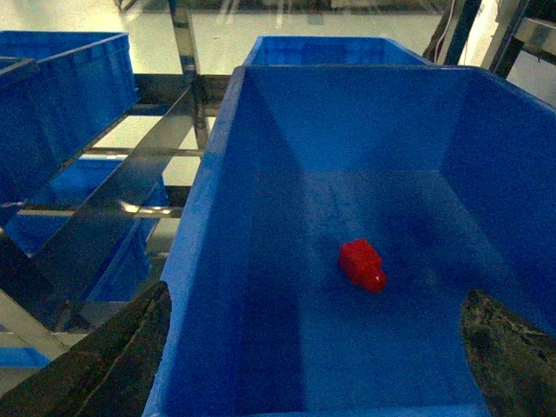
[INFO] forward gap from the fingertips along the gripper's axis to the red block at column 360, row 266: 22 cm
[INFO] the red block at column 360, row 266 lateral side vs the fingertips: Right
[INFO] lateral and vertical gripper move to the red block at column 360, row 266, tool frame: Right: 7 cm / down: 16 cm
